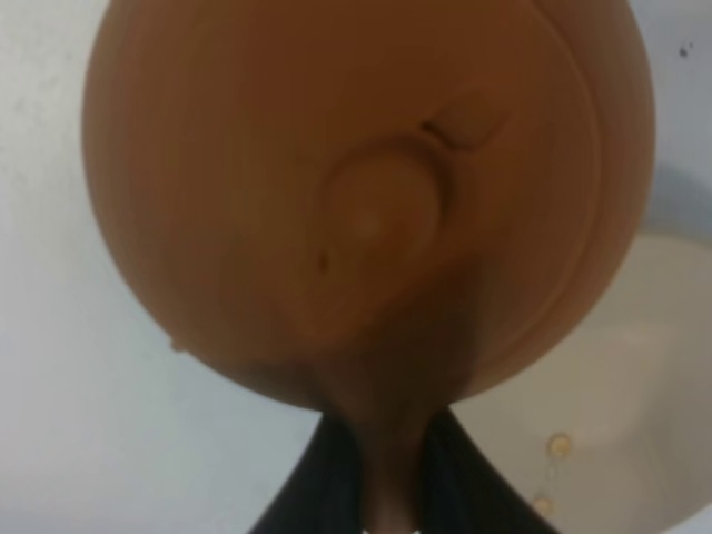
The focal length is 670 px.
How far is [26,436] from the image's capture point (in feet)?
0.682

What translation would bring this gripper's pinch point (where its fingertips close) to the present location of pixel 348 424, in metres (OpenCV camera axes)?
(-0.005, -0.006, -0.010)

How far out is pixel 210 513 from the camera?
0.223m

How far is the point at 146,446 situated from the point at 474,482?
14.9cm

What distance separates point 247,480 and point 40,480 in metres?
0.065

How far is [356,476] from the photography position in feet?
0.330

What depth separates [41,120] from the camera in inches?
6.70

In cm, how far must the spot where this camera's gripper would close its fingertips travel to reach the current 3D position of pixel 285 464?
10.7

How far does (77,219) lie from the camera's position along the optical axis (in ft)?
0.596

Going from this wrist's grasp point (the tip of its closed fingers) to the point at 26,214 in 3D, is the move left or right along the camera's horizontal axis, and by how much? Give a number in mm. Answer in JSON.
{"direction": "left", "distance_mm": 92}

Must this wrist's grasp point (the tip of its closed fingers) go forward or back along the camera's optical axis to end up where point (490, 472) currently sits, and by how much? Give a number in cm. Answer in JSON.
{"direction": "back", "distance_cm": 2.7}

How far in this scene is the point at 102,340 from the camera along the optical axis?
197 mm

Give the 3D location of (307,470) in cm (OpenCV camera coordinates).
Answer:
(-0.7, 2.8, 9.6)

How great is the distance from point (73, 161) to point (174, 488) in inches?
4.29

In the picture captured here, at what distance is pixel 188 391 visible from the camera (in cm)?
20.4

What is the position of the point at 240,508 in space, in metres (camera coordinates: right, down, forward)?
(-0.037, 0.078, 0.223)

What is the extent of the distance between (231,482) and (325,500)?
5.52 inches

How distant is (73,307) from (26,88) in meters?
0.061

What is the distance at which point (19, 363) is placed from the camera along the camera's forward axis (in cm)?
19.8

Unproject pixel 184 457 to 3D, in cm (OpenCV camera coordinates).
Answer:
(-5.4, 5.9, 21.3)

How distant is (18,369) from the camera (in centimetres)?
19.9

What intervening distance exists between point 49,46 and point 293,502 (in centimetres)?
13.0
